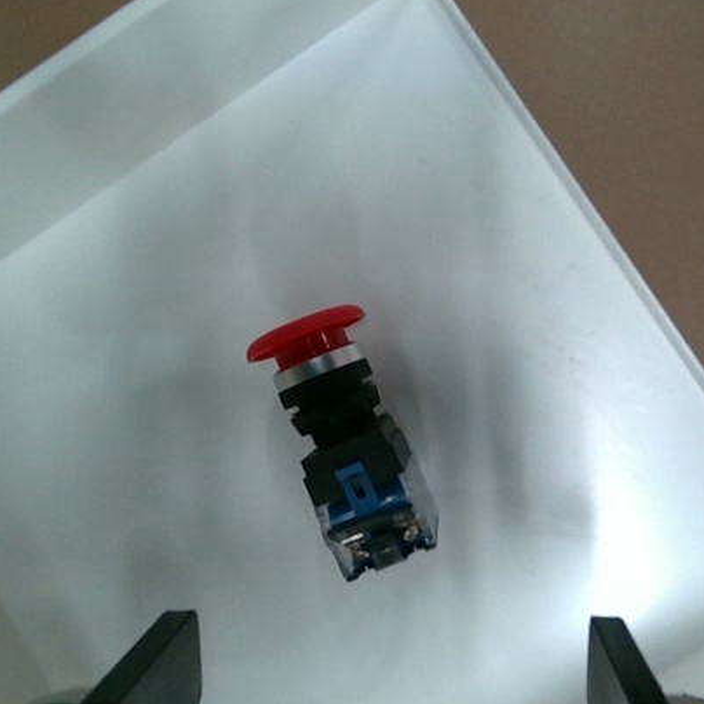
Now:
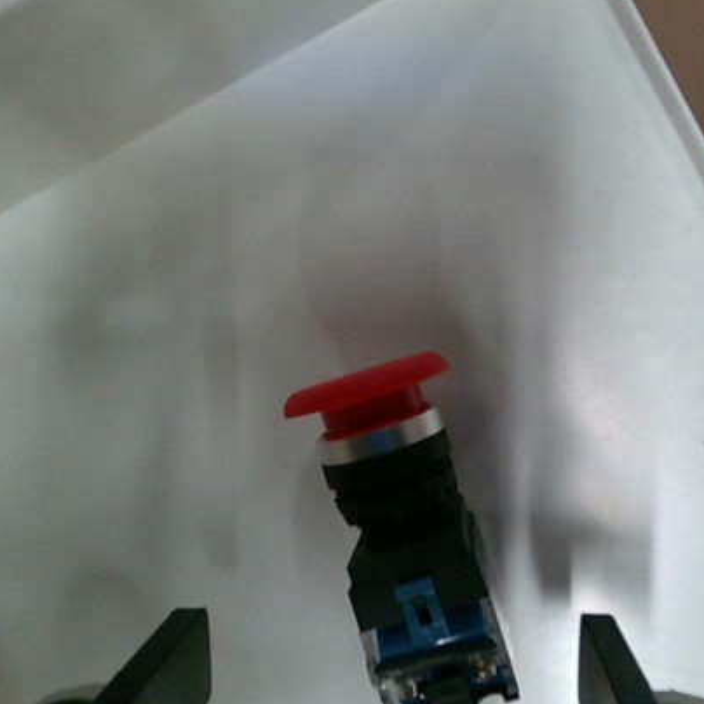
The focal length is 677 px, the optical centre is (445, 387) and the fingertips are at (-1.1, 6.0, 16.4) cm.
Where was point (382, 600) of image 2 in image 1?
[327, 482]
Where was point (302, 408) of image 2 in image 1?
[258, 351]
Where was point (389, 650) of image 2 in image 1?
[337, 519]
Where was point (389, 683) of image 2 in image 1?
[340, 545]
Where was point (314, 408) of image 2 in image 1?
[268, 351]
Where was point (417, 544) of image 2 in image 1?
[349, 440]
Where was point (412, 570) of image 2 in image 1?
[347, 458]
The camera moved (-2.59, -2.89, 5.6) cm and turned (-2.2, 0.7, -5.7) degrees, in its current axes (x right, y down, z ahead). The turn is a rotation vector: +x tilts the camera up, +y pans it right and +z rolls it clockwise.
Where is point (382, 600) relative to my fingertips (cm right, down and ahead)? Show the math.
In image 1: (327, 482)
Lens distortion: small
Corrected for the turn = (327, 482) rotated by (2.2, -0.7, 5.7) degrees = (311, 443)
Parallax in y = 443 - 600 = -157 px
Pixels from centre = 443 - 387 = 56 px
Depth = (focal length × move down - pixels from centre × move ahead) / parallax = (677 × (-2.89) - 56 × 5.6) / (-157) = (-1956.53 - 313.6) / (-157) = -2270.13 / (-157) = 14.5 cm
Right of the camera = (x - centre x) × depth / focal length = (382 - 445) × 14.5 / 677 = -1.3 cm
Down from the camera = (y - centre y) × depth / focal length = (600 - 387) × 14.5 / 677 = 4.6 cm
Offset = (right, down, depth) - fingertips = (-1.3, 4.6, 14.5) - (-1.1, 6.0, 16.4) = (-0.2, -1.4, -1.9) cm
Would closing now pinch that exact spot? maybe
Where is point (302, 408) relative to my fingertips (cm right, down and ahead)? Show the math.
In image 1: (258, 351)
Lens distortion: small
Corrected for the turn = (258, 351) rotated by (2.2, -0.7, 5.7) degrees = (254, 306)
Parallax in y = 306 - 408 = -102 px
Pixels from centre = 306 - 387 = -81 px
Depth = (focal length × move down - pixels from centre × move ahead) / parallax = (677 × (-2.89) - (-81) × 5.6) / (-102) = (-1956.53 - (-453.6)) / (-102) = -1502.93 / (-102) = 14.7 cm
Right of the camera = (x - centre x) × depth / focal length = (302 - 445) × 14.7 / 677 = -3.1 cm
Down from the camera = (y - centre y) × depth / focal length = (408 - 387) × 14.7 / 677 = 0.5 cm
Offset = (right, down, depth) - fingertips = (-3.1, 0.5, 14.7) - (-1.1, 6.0, 16.4) = (-2.0, -5.5, -1.7) cm
Would closing now pinch that exact spot? no
